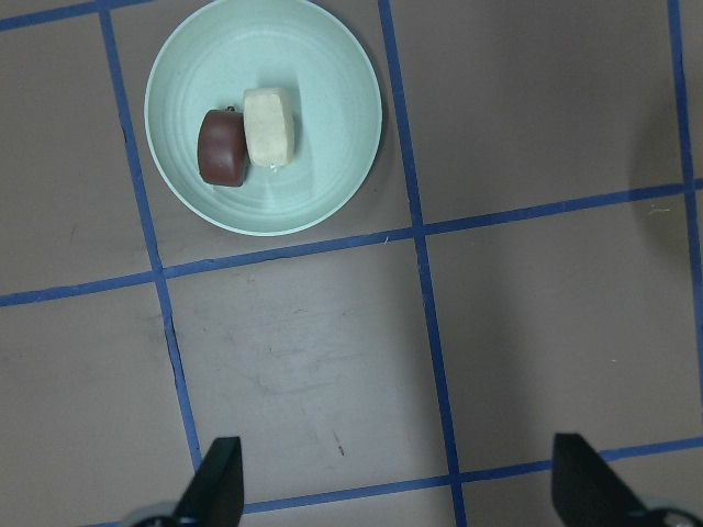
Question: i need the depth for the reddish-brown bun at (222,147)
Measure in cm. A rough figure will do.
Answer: 41cm

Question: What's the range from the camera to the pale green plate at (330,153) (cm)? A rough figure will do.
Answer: 45cm

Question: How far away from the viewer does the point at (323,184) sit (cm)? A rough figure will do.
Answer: 45cm

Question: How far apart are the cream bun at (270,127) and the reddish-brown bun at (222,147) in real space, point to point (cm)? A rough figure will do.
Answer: 4cm

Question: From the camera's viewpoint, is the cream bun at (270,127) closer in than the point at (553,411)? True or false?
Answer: true

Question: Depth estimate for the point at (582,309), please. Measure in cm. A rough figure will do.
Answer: 46cm

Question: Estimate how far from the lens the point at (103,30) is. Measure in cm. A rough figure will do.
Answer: 44cm

